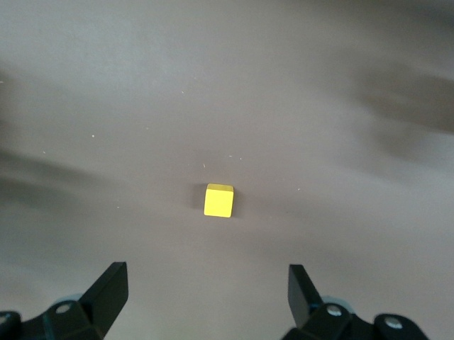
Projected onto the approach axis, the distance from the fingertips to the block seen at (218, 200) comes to 33.5 cm.
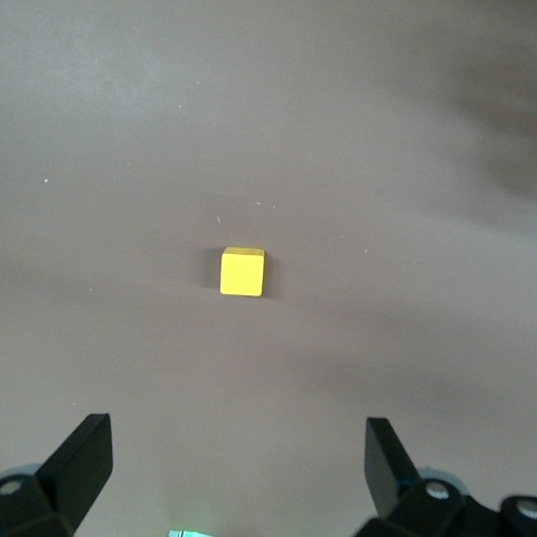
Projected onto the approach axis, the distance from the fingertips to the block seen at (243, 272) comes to 35.6 cm.
